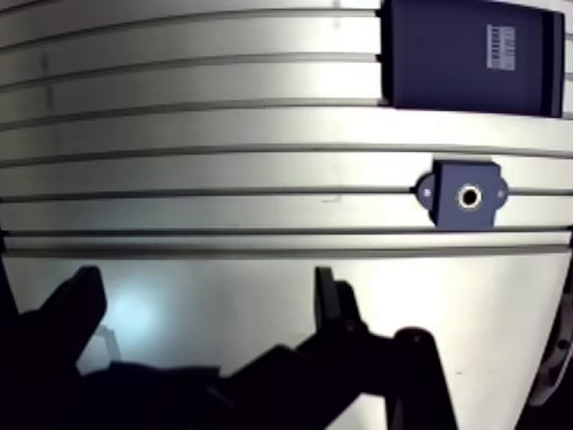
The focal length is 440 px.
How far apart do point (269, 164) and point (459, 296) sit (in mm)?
295

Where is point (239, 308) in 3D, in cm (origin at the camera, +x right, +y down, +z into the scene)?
(-5.9, 11.7, 54.2)

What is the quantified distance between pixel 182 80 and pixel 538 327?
0.577 metres

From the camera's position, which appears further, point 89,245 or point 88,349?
point 88,349

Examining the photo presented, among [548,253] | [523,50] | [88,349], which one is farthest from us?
[88,349]

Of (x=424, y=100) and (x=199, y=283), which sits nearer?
(x=424, y=100)

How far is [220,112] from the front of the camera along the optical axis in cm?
47.0

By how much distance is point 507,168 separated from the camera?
0.481 metres

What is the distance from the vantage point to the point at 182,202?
1.662ft

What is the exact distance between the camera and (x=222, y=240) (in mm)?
524

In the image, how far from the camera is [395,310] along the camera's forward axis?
21.15 inches

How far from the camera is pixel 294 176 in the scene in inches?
19.42

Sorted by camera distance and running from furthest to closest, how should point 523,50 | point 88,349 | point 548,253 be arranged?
point 88,349 → point 548,253 → point 523,50

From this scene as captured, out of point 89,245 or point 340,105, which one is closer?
point 340,105

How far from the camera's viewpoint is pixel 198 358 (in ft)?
1.873

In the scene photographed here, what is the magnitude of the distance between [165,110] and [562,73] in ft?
1.497

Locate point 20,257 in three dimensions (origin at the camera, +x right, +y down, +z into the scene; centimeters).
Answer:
(-37.2, 5.8, 52.9)

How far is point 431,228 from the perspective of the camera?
513 millimetres

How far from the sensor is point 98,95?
0.464 m

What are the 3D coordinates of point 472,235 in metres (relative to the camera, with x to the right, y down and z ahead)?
(0.232, 0.024, 0.512)

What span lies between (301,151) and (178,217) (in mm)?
165

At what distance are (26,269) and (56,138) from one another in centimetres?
19.5

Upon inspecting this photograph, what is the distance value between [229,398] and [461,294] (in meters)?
0.507
